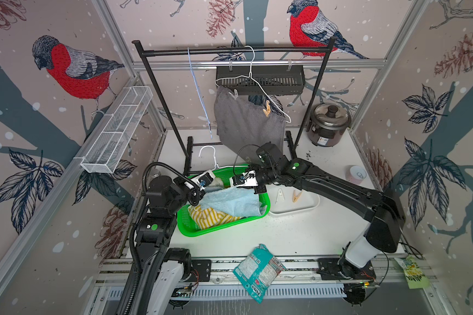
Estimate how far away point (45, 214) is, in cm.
52.3
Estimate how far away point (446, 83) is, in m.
0.64
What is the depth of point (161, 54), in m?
0.64
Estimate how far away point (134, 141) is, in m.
1.01
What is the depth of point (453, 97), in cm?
62.2
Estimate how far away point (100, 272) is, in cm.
75.8
